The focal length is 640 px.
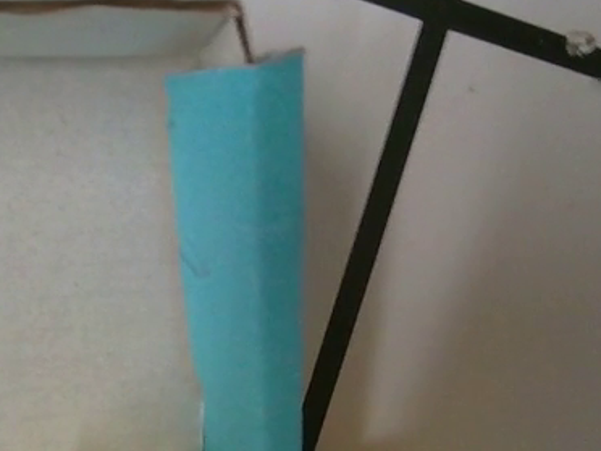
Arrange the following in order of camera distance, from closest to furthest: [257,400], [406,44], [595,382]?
1. [257,400]
2. [406,44]
3. [595,382]

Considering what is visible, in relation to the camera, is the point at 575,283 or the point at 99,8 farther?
the point at 575,283

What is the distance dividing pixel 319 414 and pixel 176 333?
0.025 meters

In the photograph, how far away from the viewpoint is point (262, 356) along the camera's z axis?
6.2 centimetres

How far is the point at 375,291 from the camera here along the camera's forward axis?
0.090 meters

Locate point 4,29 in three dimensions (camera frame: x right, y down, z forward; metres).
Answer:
(-0.033, -0.022, 0.070)

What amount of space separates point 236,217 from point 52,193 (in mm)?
28

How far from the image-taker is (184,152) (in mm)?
73

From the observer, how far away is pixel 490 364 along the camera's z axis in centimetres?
9.8

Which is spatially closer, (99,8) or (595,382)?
(99,8)

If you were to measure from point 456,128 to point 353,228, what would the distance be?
0.063 ft

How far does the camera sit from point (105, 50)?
7.4 cm

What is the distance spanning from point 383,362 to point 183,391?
1.15 inches

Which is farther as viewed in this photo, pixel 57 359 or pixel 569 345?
pixel 569 345

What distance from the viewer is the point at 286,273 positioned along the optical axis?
6.1 centimetres

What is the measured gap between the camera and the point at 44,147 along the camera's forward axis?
0.244ft

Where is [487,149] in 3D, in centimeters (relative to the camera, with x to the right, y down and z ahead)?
(2.5, -1.0, 9.0)

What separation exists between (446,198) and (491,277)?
0.014 meters

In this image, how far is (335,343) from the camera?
9.0 cm

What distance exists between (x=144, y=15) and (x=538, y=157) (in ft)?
0.185

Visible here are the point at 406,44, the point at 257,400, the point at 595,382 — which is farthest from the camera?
the point at 595,382

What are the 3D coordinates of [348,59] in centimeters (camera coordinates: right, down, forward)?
(0.6, -2.1, 8.2)

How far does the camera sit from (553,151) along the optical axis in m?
0.093
